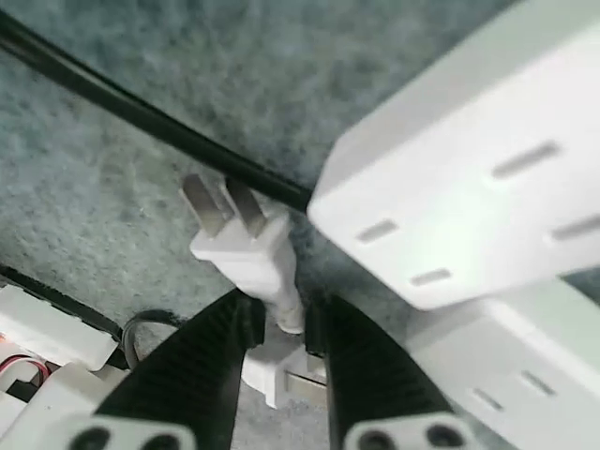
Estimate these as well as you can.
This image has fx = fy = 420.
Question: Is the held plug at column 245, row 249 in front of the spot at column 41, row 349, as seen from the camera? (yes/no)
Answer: yes

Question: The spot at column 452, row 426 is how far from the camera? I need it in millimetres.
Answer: The camera is 75 mm from the spot at column 452, row 426.

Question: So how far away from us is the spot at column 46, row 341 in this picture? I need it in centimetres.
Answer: 18.7 cm.

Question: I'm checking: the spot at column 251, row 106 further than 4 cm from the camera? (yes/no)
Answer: yes

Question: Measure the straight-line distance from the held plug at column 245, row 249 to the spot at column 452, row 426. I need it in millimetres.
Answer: 55 mm or so.

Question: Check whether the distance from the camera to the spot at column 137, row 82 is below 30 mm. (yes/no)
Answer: no

